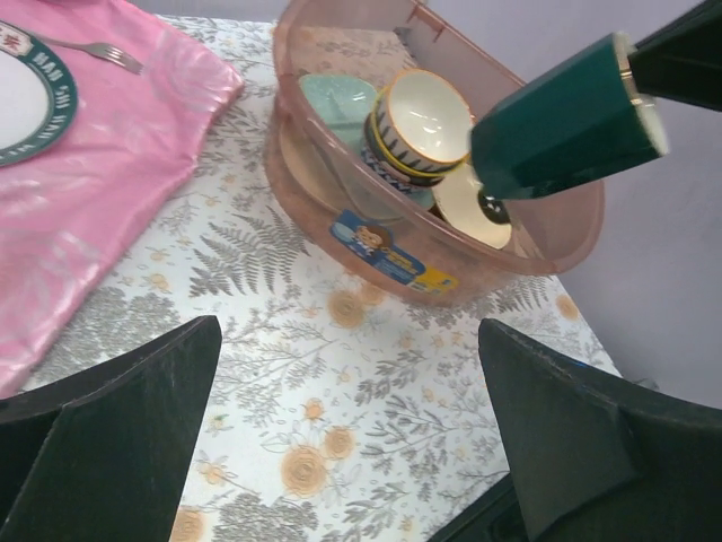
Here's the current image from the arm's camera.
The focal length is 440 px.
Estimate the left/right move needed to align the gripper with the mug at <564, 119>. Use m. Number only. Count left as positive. -0.132
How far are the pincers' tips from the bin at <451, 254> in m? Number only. 0.278
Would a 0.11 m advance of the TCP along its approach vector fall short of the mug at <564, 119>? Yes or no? Yes.
